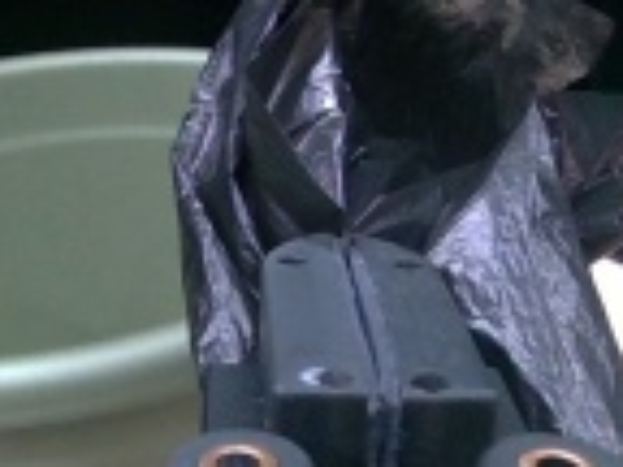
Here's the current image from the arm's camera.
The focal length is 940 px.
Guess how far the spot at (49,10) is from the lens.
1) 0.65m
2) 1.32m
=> 2) 1.32m
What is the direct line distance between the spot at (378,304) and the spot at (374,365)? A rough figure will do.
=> 0.01m
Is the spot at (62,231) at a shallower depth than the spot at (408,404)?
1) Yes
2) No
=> 2) No
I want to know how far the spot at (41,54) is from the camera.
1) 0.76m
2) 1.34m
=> 2) 1.34m
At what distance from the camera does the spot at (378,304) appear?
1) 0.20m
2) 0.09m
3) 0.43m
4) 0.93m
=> 2) 0.09m
